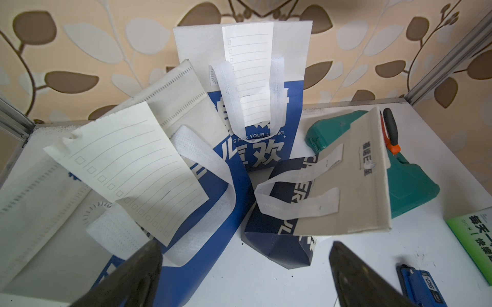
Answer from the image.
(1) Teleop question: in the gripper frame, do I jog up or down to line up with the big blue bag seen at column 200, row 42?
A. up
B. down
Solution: A. up
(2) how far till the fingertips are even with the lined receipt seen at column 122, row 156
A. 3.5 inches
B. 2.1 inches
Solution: B. 2.1 inches
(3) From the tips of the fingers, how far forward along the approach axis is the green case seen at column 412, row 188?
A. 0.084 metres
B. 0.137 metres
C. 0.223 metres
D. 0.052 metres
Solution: C. 0.223 metres
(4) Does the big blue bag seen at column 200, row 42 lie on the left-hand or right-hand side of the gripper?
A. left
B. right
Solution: A. left
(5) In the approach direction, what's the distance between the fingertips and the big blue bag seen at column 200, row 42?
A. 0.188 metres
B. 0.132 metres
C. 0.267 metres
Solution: A. 0.188 metres
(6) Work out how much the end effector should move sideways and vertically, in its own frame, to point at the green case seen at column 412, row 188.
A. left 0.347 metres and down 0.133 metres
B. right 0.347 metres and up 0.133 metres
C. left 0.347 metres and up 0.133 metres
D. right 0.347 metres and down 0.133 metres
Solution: D. right 0.347 metres and down 0.133 metres
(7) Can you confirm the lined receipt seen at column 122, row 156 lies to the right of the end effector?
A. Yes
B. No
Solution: B. No
